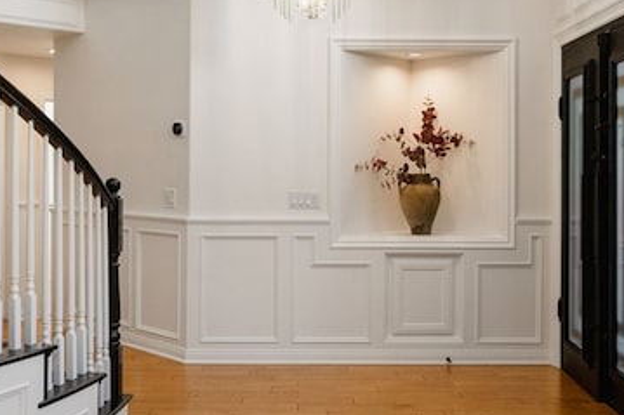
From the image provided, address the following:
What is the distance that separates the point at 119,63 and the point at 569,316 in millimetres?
3882

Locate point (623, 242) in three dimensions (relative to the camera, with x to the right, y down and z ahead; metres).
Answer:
(1.77, 0.19, 4.09)

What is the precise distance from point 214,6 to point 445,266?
2.52m

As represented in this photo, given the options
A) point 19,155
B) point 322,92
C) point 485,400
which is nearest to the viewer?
point 485,400

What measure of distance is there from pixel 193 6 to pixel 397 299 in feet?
8.48

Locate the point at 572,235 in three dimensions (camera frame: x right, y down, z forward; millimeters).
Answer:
(1757, 184, 4841)

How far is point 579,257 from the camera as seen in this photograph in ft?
15.3

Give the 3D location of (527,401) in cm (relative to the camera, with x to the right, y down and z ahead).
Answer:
(129, 116, 435)

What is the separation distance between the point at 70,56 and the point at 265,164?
217 cm

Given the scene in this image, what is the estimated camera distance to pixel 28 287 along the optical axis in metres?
2.83

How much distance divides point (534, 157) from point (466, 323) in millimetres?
1295

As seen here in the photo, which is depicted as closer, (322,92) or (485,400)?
(485,400)

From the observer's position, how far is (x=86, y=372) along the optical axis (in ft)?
10.9

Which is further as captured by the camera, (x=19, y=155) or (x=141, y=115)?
(x=19, y=155)

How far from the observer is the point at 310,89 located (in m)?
5.15

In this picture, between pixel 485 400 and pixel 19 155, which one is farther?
pixel 19 155

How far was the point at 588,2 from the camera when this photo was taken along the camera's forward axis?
4419 mm

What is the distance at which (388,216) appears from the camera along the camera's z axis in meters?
5.54

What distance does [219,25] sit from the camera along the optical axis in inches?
201

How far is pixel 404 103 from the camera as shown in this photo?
18.3 feet

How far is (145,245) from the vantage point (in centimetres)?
552

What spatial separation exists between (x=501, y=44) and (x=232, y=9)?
1.96 meters

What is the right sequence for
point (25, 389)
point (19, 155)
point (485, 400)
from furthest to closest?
point (19, 155)
point (485, 400)
point (25, 389)
